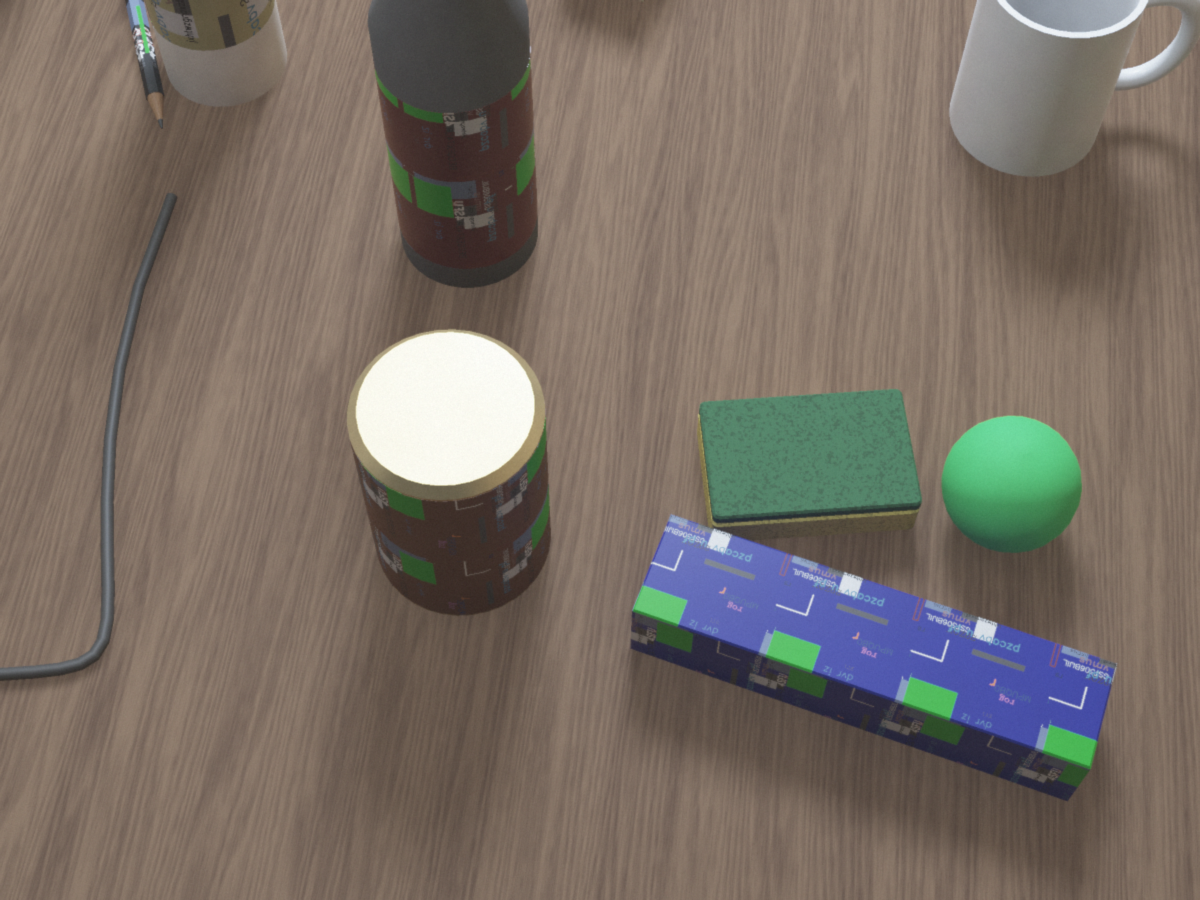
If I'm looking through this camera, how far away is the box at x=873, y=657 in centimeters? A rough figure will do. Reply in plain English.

The range from the camera to the box at x=873, y=657 is 69 cm.

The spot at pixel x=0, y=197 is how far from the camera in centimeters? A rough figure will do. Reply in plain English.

The spot at pixel x=0, y=197 sits 85 cm from the camera.

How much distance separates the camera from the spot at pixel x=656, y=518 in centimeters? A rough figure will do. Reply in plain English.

Looking through the camera, the spot at pixel x=656, y=518 is about 77 cm away.

